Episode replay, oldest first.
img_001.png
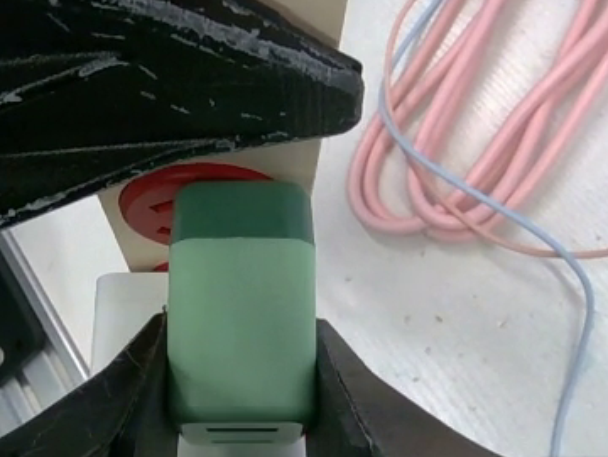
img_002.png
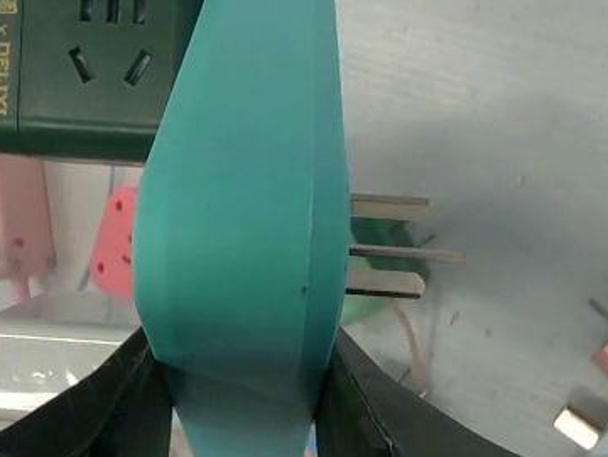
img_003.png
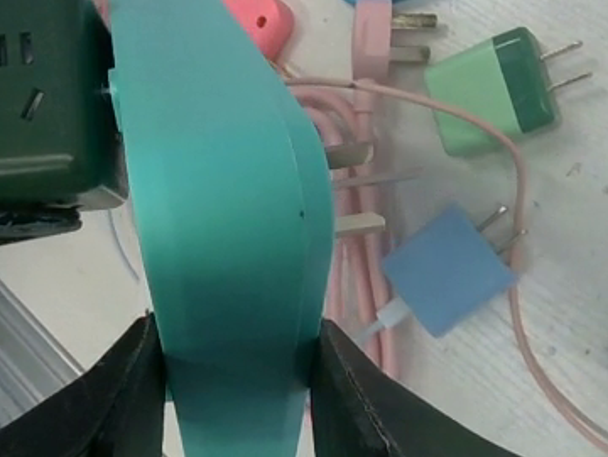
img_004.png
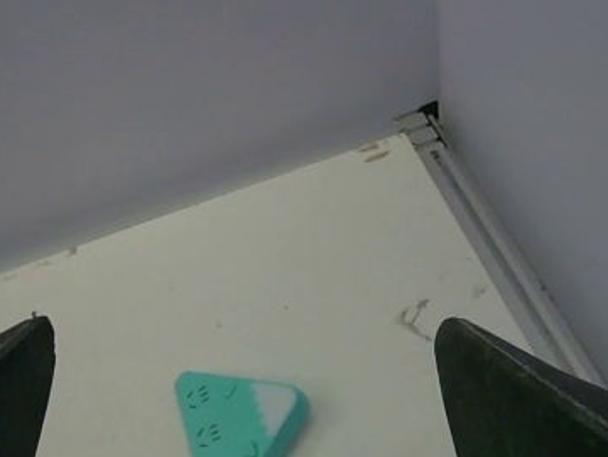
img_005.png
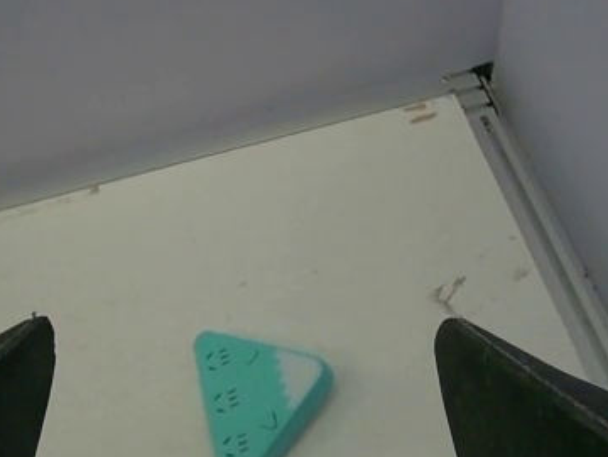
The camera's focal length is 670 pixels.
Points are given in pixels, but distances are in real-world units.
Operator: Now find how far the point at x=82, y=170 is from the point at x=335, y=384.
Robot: ~422 mm
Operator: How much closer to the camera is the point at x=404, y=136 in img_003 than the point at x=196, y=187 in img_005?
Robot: 454 mm
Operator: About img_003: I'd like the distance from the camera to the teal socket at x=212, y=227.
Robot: ~106 mm
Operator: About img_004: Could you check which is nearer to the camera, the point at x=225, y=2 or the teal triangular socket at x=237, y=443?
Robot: the teal triangular socket at x=237, y=443
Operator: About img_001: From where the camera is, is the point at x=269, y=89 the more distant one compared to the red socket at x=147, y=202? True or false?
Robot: false
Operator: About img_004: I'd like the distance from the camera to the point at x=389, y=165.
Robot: ~821 mm
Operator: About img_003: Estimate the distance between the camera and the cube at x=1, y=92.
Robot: ~157 mm
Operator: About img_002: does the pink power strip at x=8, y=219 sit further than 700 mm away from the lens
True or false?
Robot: false
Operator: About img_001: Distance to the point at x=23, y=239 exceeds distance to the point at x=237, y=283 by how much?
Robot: ~310 mm
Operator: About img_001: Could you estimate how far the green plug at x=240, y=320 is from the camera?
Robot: ~117 mm
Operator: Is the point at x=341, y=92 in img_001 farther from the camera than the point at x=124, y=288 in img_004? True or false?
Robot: false
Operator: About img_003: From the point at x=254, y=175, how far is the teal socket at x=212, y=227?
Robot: ~11 mm
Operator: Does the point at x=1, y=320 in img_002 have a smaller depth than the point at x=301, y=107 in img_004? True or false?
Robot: true
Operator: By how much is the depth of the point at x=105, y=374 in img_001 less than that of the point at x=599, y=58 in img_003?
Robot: 175 mm
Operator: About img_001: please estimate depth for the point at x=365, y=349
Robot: ~343 mm
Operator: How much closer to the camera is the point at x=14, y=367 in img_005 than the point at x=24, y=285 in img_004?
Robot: 684 mm
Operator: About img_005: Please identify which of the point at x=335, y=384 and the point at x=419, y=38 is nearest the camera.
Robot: the point at x=335, y=384
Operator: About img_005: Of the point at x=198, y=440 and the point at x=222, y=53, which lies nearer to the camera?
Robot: the point at x=198, y=440
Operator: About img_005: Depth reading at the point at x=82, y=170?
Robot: ~811 mm
